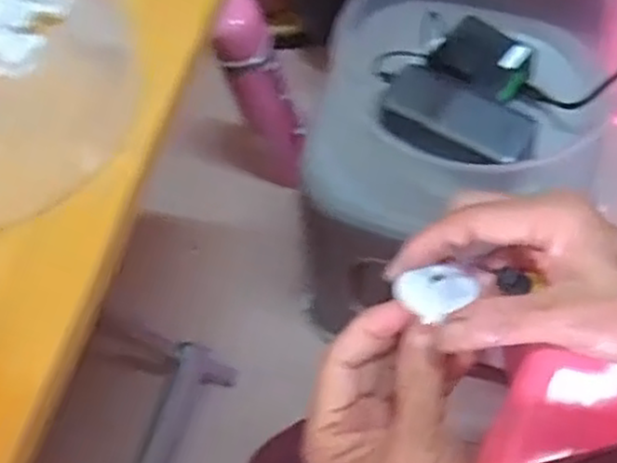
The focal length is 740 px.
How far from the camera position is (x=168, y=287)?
1.01m

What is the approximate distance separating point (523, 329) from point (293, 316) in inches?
30.60

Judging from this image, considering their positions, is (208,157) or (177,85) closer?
(177,85)

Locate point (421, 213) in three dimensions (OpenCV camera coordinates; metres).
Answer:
(0.095, -0.015, 0.621)

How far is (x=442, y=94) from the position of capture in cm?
62.0

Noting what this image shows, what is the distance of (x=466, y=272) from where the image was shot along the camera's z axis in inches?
12.18

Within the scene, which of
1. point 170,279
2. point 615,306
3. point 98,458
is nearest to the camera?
point 615,306

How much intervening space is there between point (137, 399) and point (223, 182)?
1.067ft

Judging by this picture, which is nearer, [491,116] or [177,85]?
[177,85]

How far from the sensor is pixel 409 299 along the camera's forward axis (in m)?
0.30

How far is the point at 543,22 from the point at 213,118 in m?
0.49

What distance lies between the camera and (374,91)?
0.64 metres

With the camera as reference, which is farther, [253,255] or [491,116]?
[253,255]

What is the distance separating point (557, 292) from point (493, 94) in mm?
378

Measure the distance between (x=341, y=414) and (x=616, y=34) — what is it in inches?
19.86

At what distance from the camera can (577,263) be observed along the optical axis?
0.930 feet

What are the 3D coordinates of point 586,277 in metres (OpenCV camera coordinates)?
(0.110, 0.018, 0.280)

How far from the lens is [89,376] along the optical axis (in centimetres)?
91.5

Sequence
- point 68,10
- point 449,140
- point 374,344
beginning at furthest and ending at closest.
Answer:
point 449,140 → point 68,10 → point 374,344

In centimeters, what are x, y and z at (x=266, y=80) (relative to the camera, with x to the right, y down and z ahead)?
(-4.1, -16.3, 84.9)

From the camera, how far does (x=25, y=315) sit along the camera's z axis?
44.7 cm

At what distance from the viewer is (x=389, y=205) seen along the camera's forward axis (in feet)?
2.05

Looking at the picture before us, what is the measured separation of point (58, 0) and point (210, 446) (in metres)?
0.63
